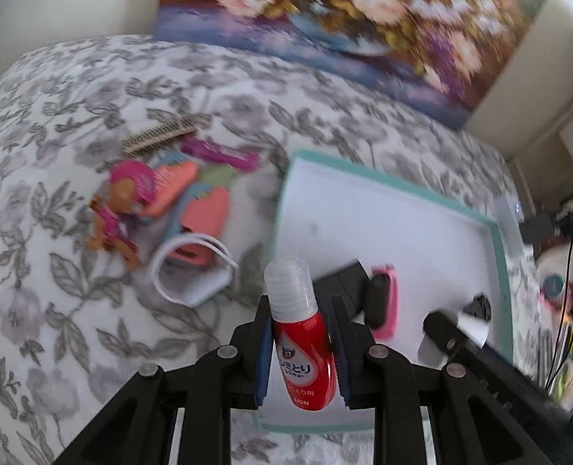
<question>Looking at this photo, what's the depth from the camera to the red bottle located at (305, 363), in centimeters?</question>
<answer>10</answer>
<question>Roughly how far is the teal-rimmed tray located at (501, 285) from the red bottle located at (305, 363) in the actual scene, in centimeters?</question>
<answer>31</answer>
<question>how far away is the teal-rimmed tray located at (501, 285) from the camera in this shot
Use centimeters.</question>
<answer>25</answer>
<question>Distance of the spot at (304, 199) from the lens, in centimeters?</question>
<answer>24</answer>
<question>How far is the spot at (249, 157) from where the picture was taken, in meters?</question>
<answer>0.24</answer>
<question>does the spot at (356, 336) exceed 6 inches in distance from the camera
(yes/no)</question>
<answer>no</answer>
